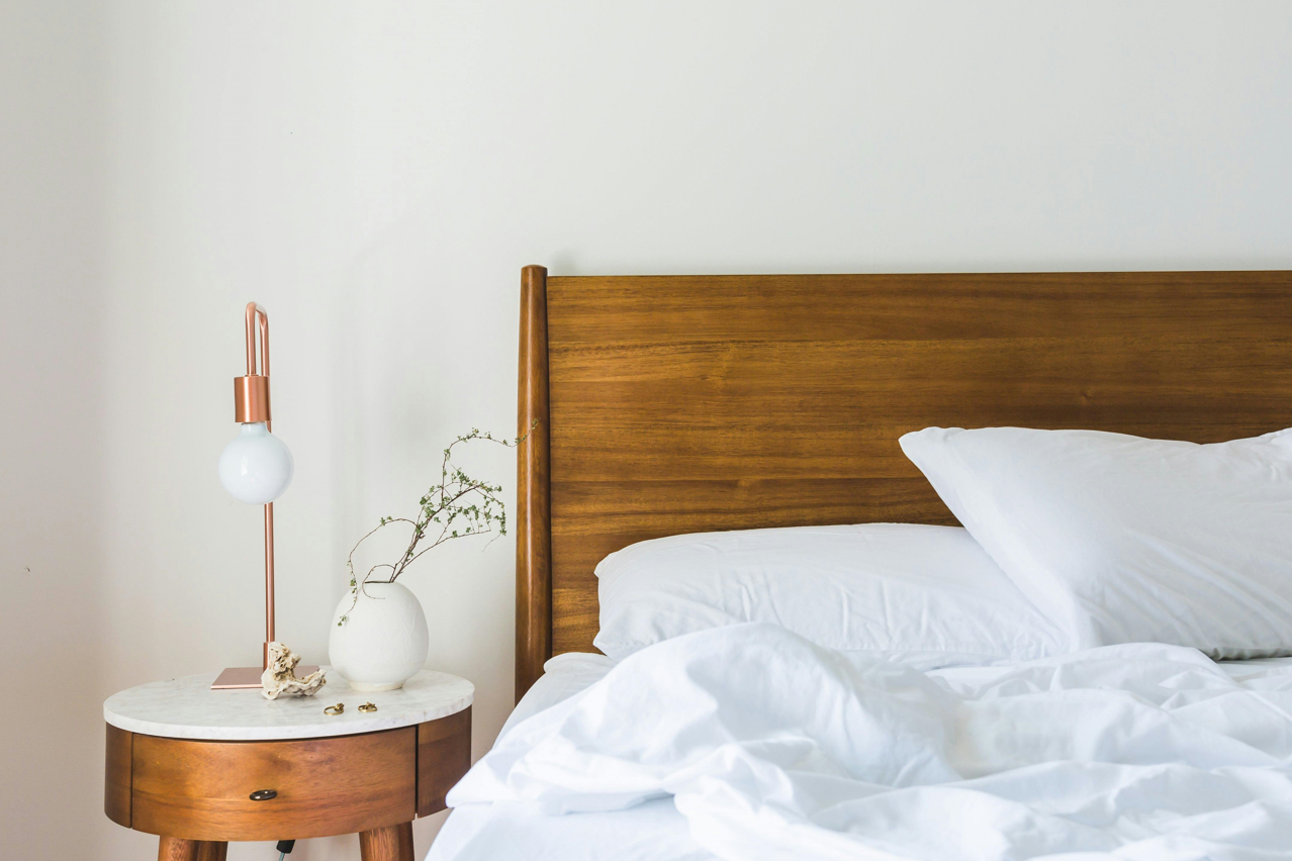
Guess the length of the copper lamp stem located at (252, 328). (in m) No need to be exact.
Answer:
approx. 0.5 m
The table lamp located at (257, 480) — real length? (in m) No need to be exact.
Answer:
approx. 0.5 m
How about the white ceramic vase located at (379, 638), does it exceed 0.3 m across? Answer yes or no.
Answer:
no
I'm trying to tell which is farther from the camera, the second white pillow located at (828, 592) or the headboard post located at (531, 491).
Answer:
the headboard post
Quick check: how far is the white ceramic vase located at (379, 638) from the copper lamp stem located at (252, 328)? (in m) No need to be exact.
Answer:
approx. 0.4 m
